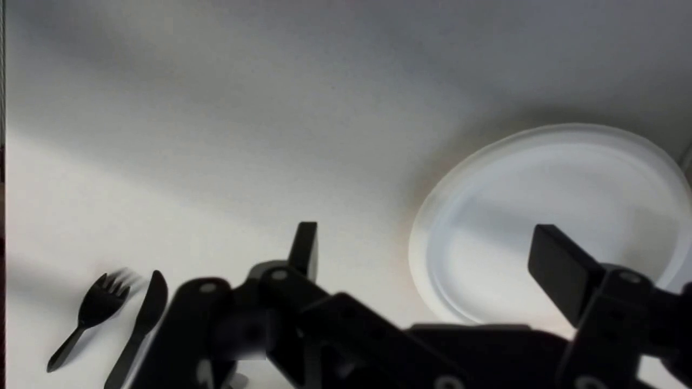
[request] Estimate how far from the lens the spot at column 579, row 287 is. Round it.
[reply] 13 cm.
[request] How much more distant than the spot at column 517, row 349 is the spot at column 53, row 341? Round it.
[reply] 22 cm.
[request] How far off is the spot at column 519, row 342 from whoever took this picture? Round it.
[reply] 9 cm.
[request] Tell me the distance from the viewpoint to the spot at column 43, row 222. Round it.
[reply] 25 cm.
